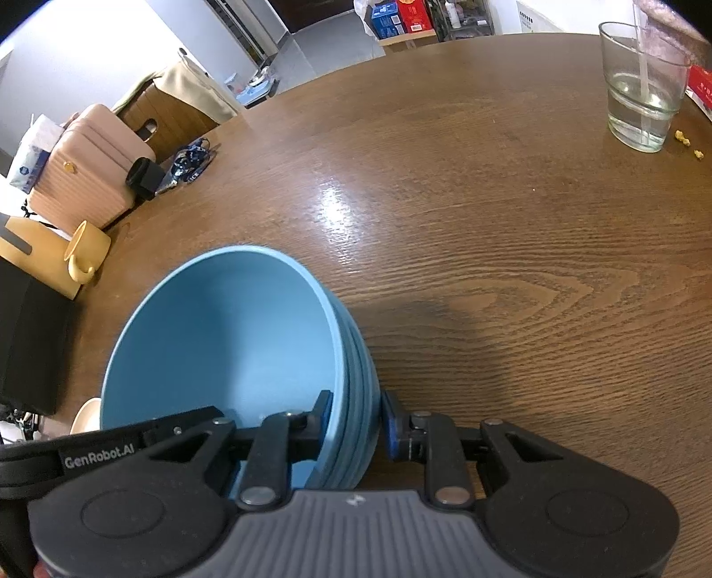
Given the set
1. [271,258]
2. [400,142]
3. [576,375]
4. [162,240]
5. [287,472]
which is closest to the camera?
[287,472]

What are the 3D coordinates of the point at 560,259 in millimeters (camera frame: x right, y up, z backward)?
(139, 41, -193)

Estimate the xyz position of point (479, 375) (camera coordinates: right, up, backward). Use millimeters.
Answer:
(74, -34, -190)

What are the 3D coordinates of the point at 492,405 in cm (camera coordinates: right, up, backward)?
(8.0, -5.1, -18.0)

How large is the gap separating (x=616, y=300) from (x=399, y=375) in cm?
15.7

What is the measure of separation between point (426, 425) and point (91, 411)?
0.412 m

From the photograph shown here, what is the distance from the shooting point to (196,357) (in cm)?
18.2

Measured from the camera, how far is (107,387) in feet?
0.449

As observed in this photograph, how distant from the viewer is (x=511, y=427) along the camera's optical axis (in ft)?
0.276

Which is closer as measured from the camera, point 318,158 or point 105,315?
point 318,158

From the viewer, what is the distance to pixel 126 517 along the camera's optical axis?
40 mm

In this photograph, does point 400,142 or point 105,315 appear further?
point 105,315

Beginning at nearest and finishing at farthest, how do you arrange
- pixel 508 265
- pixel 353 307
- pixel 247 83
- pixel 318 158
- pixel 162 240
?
pixel 508 265, pixel 353 307, pixel 318 158, pixel 162 240, pixel 247 83

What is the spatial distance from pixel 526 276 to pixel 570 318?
42mm

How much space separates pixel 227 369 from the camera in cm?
19.0

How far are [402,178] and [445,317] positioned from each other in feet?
0.463

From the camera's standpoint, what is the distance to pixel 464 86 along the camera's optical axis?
0.299 metres

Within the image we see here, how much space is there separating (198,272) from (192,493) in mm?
136

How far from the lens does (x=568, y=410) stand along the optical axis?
0.160 metres

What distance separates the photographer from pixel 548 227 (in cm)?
20.5

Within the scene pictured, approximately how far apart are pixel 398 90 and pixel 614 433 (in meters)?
0.418

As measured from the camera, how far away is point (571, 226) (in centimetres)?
19.8

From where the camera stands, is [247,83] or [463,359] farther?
[247,83]
